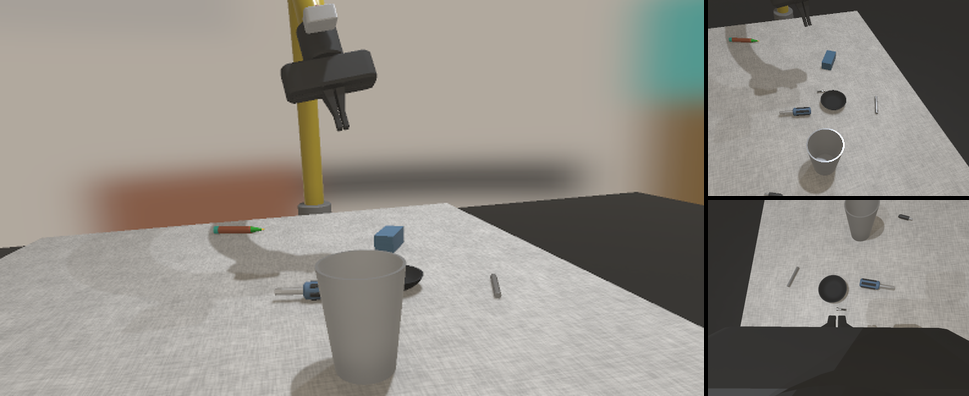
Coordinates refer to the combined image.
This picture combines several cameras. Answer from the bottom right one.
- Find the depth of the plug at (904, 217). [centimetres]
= 41.7
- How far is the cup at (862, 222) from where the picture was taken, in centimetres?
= 34.2
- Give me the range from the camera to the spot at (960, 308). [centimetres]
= 34.5
